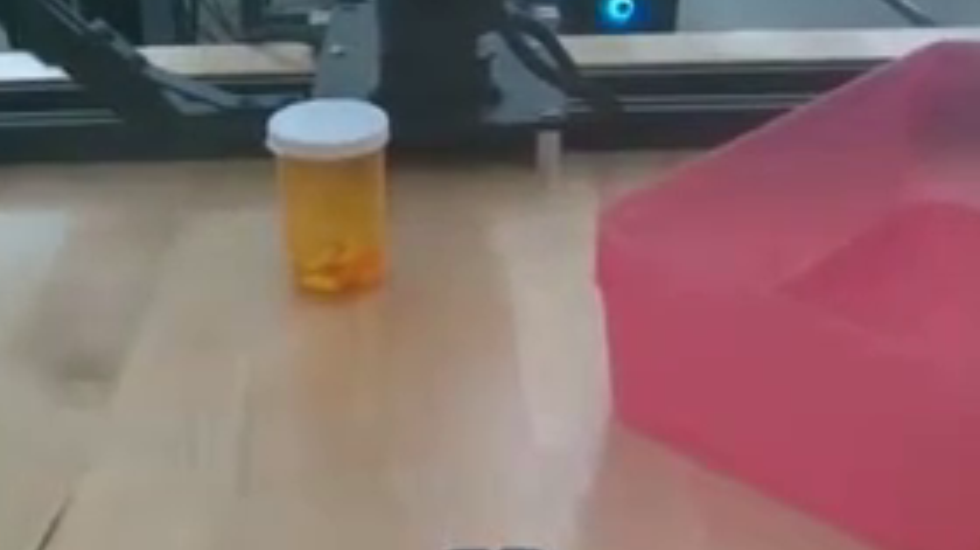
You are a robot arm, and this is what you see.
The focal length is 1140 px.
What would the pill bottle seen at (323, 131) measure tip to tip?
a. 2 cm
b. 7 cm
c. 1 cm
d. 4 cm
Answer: b
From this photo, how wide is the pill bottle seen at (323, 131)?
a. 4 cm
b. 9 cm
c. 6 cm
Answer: a
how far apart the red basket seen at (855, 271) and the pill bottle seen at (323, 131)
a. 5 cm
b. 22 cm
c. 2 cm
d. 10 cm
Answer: b
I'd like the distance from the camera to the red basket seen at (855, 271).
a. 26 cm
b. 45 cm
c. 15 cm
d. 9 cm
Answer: b
